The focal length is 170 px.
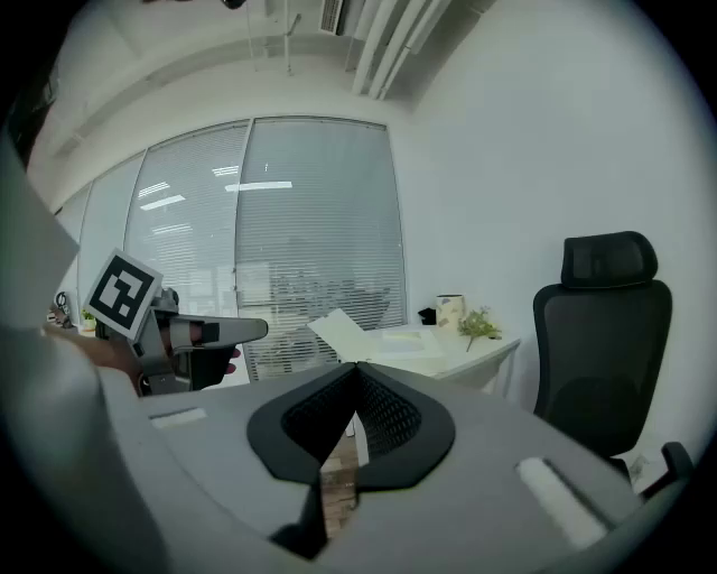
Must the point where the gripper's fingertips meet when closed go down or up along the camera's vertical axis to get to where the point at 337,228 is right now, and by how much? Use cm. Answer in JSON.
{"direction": "up", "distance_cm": 38.7}

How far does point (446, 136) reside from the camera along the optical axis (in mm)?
852

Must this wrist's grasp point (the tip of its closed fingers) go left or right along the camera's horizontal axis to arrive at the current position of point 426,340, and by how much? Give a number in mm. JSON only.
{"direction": "right", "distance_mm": 282}

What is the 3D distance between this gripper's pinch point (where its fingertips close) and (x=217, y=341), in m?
0.14

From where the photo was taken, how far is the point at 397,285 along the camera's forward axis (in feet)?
3.68

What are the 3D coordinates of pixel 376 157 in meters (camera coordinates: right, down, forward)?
(0.138, -0.929, 1.102)

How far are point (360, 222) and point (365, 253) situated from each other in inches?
8.30

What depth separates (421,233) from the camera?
3.706 ft

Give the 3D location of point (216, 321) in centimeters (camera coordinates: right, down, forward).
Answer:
(-15.0, 4.3, 14.5)

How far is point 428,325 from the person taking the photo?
1017mm

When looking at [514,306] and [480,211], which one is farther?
[480,211]

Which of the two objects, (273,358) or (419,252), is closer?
(273,358)

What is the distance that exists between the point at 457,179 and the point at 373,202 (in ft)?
1.85

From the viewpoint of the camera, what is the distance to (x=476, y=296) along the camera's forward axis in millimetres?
840

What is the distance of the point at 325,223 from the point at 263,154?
0.69 meters

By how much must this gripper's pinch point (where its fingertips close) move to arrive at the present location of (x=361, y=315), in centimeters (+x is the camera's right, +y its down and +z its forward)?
(2.4, 16.8, 95.5)

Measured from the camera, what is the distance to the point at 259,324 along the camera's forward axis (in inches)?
7.12

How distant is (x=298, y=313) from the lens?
97.3cm

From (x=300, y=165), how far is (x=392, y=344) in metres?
1.23

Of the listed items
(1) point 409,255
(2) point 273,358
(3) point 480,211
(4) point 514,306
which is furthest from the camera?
(1) point 409,255

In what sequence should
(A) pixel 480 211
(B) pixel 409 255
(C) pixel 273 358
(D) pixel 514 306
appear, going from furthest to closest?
(B) pixel 409 255
(C) pixel 273 358
(A) pixel 480 211
(D) pixel 514 306

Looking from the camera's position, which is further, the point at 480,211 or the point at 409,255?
the point at 409,255

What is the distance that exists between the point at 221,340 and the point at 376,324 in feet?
3.30

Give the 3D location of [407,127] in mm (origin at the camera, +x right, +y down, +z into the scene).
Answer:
(428, -1353, 1150)

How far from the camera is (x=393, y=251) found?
1.12m

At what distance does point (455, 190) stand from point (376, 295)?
2.769ft

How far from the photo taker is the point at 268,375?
0.91m
